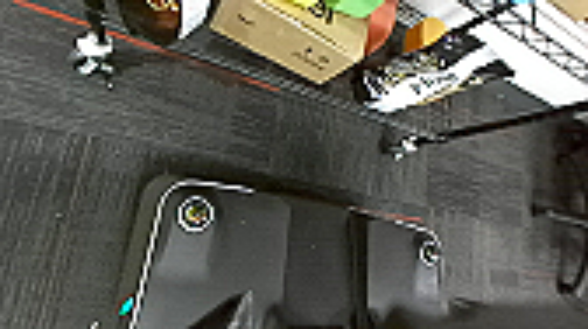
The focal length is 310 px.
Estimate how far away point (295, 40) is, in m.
0.576
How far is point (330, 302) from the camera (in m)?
0.611
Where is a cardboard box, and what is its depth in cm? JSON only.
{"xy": [309, 40], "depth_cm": 56.8}
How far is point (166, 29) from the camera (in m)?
0.511
